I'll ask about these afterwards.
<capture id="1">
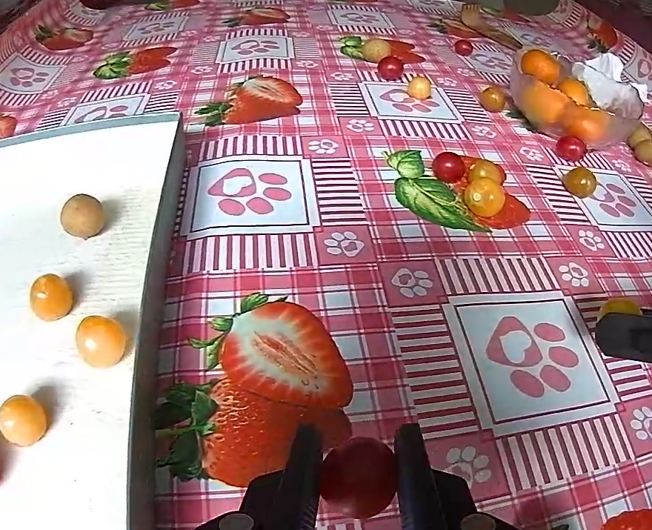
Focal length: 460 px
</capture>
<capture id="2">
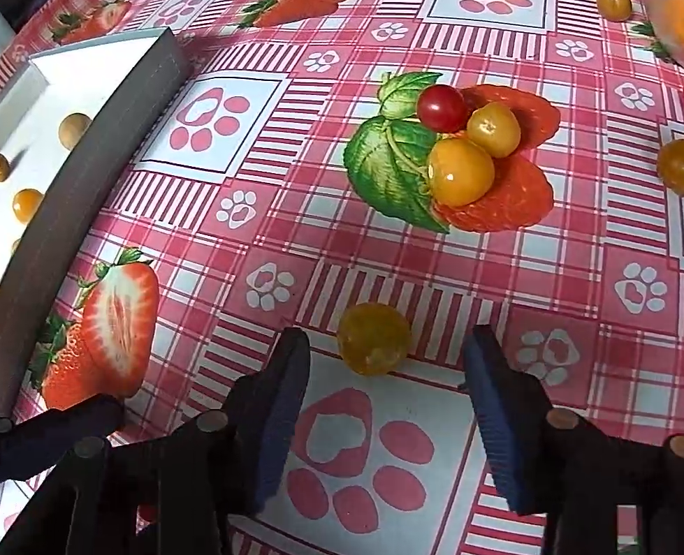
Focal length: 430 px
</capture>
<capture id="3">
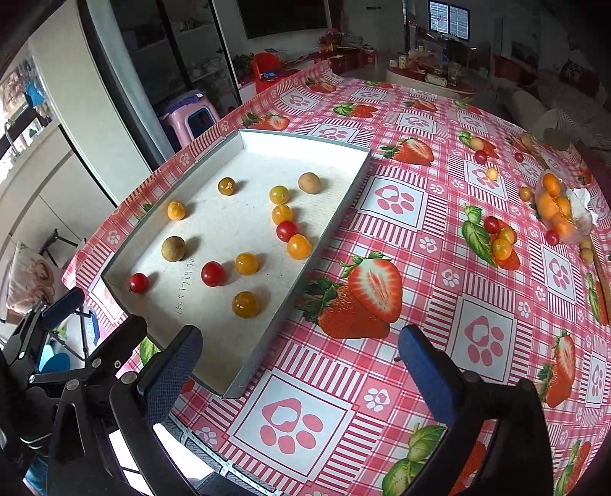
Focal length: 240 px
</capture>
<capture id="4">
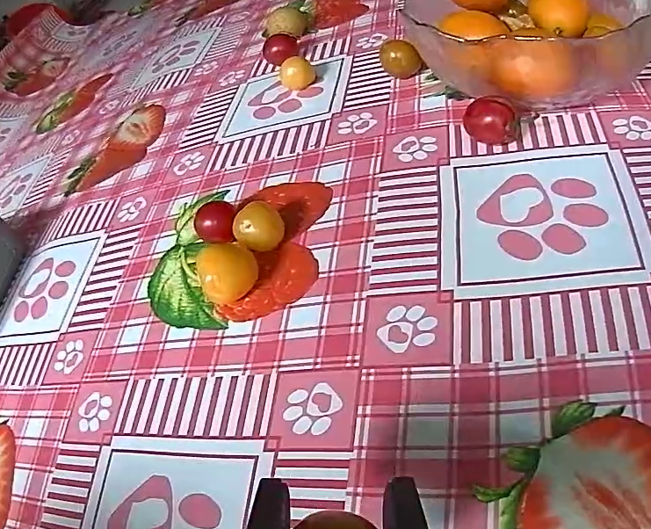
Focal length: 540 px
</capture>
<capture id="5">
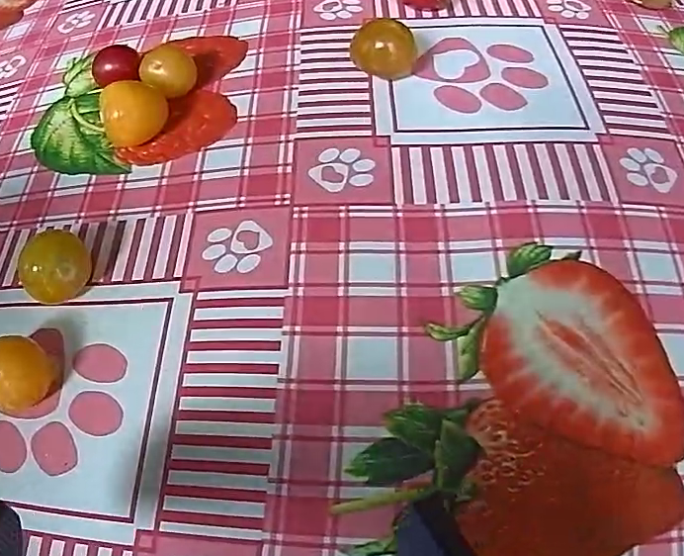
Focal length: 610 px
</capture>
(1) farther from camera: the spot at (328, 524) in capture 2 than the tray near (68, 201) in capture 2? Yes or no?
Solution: No.
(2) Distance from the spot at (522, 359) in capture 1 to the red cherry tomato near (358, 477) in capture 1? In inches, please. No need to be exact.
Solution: 5 inches.
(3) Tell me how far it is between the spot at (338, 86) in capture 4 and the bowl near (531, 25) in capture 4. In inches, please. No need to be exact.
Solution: 4 inches.
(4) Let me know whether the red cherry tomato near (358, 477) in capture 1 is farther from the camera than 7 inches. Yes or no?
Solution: No.
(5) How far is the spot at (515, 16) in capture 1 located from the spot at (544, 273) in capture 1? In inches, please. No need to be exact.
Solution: 24 inches.
